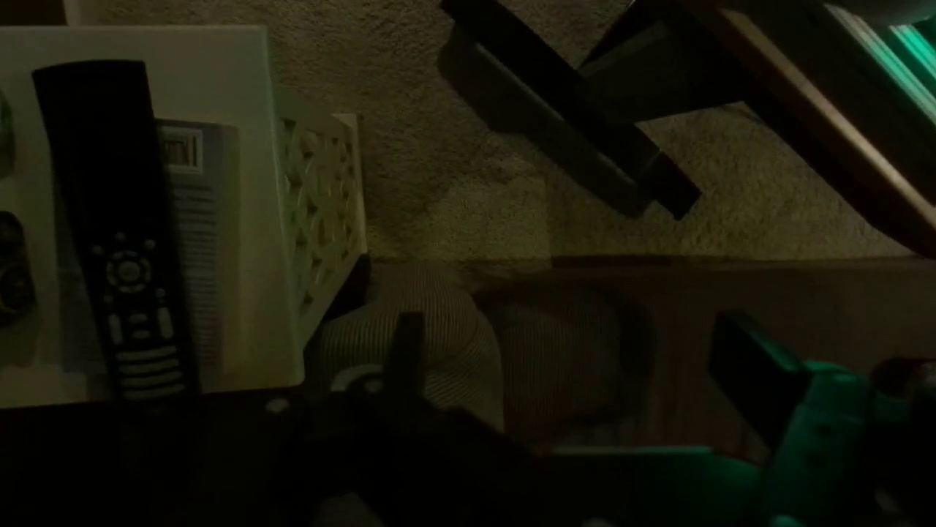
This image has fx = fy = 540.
estimated depth of the black remote @ (96, 105) = 12.4 in.
true width of the black remote @ (96, 105) = 2.3 in.
the black remote @ (96, 105) overall length = 8.2 in.
